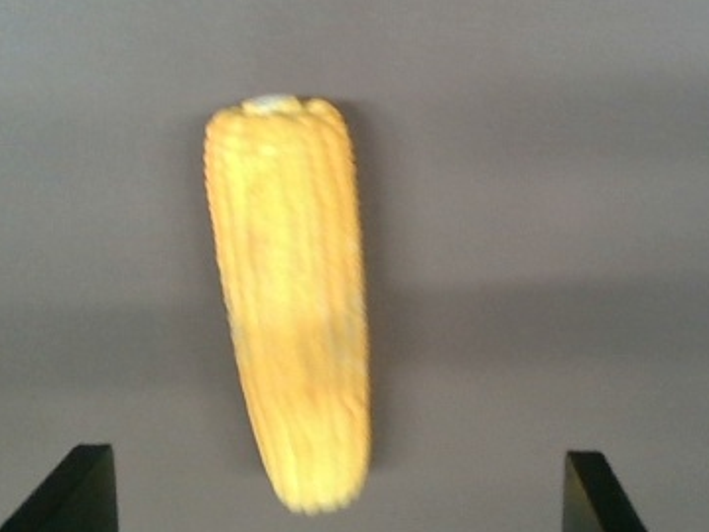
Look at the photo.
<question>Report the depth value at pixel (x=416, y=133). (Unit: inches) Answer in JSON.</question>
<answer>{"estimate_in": 11.2}</answer>
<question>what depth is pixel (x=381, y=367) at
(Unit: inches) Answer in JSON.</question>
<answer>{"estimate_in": 12.5}</answer>
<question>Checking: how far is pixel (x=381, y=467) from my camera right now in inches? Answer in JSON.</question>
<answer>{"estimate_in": 13.1}</answer>
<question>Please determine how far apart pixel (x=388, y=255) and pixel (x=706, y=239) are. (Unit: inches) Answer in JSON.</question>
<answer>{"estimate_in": 4.9}</answer>
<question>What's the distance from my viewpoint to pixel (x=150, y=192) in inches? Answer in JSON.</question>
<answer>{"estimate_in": 11.7}</answer>
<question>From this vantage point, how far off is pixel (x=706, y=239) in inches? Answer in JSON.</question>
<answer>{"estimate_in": 11.5}</answer>
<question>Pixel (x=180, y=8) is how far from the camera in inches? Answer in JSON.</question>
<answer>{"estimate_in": 10.8}</answer>
